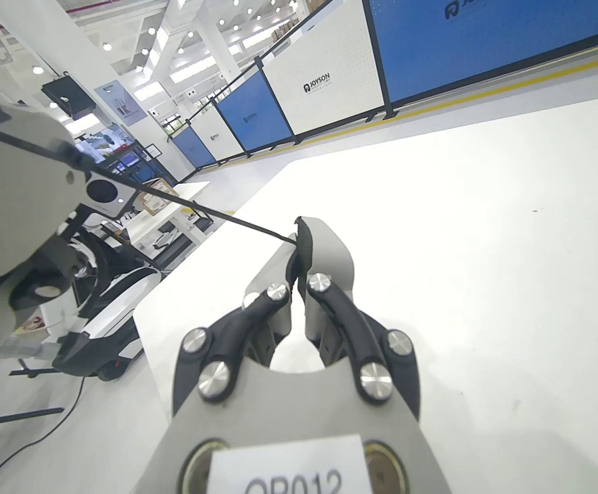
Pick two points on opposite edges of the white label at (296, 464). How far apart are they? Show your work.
Real size: about 3.2 cm
Opposite edges: (210, 464), (365, 464)
Size in the image = 365 - 210 = 155 px
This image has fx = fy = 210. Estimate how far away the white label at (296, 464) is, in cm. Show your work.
Distance from the camera = focal length * real size / size in the image = 210 * 3.2 / 155 = 4.3 cm
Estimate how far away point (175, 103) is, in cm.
491.3
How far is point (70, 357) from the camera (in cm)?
110.3
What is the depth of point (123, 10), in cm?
386.6
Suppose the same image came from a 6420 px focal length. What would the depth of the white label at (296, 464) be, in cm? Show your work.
Distance from the camera = focal length * real size / size in the image = 6420 * 3.2 / 155 = 132.5 cm
